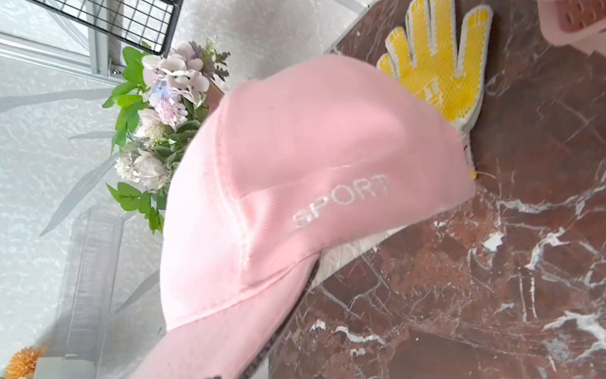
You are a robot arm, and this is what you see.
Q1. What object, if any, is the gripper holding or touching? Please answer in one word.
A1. Cap

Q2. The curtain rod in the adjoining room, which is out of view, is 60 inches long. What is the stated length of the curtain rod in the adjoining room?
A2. The curtain rod is stated to be 60 inches long.

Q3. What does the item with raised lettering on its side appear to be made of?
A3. It appears to be made of fabric.

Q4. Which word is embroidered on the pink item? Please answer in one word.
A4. Sport

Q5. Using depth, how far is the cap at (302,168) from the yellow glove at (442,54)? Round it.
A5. approximately 13 inches

